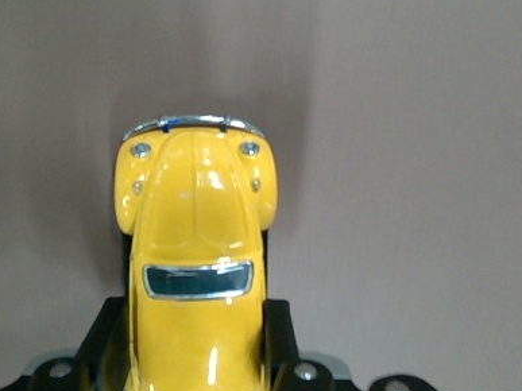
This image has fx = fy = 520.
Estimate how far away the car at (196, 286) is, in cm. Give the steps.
Real size ≈ 3.9 cm
Edges: (128, 286), (266, 286)
Size in the image = 266 - 128 = 138 px
Distance from the camera = focal length × real size / size in the image = 520 × 3.9 / 138 = 14.7 cm
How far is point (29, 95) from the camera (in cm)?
15.8
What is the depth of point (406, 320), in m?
0.183
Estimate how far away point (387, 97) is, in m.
0.168
